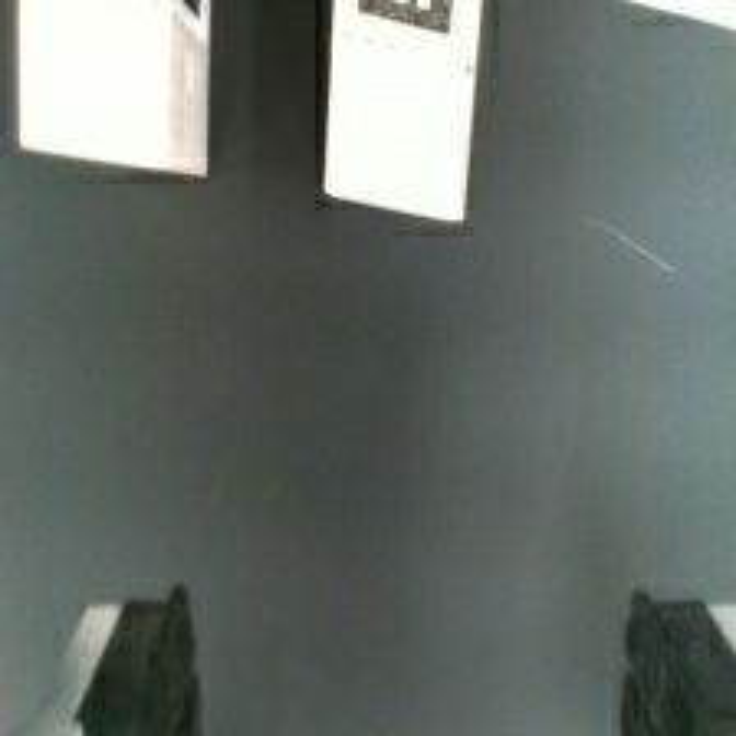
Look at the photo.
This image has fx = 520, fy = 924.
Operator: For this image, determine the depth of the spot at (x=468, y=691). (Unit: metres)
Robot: About 0.157 metres
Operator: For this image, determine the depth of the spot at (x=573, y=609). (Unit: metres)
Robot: About 0.155 metres
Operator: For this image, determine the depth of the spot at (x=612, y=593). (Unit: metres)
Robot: About 0.155 metres
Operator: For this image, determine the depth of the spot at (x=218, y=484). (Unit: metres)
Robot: About 0.150 metres
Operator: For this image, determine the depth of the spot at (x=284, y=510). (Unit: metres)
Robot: About 0.151 metres
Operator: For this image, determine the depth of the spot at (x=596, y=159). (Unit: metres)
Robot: About 0.144 metres
